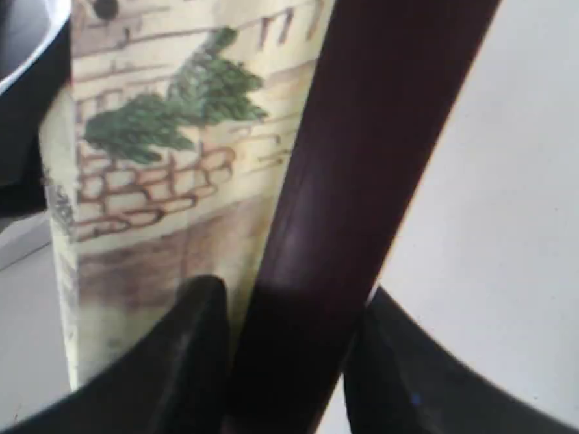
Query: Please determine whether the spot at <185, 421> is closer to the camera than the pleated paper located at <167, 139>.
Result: yep
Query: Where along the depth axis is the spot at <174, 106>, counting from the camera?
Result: 9.7 cm
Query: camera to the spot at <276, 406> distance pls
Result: 10.8 cm
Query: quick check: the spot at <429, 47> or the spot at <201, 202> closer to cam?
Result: the spot at <429, 47>
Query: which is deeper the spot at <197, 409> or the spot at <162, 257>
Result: the spot at <162, 257>
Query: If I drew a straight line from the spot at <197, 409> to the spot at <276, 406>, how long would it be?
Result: 2.4 cm
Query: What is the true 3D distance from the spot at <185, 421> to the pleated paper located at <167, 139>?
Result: 4.6 cm
